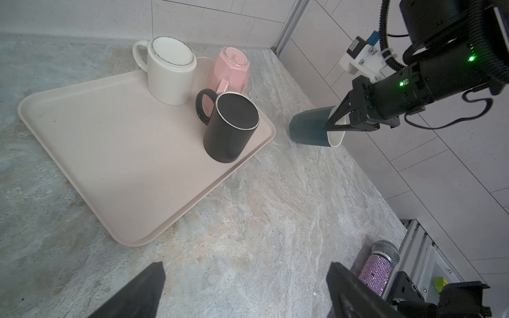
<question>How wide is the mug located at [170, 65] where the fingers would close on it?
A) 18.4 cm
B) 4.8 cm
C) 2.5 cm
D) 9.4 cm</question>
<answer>D)</answer>
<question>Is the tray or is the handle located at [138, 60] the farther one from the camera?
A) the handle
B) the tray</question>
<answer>A)</answer>
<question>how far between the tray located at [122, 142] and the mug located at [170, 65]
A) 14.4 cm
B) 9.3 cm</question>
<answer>A)</answer>
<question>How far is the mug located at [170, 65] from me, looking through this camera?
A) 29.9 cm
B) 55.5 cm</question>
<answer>A)</answer>
